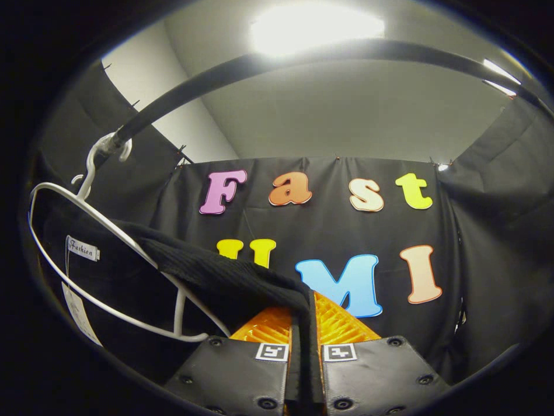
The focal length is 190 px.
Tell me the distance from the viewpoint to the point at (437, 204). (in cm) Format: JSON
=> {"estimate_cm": 71.4}
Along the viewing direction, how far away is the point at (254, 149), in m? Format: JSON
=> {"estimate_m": 2.664}
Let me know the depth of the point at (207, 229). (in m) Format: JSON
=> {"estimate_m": 0.949}
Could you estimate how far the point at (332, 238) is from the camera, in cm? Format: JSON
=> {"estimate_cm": 77.5}
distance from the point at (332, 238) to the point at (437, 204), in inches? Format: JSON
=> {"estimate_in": 24.4}
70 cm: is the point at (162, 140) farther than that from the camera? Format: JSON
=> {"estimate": true}
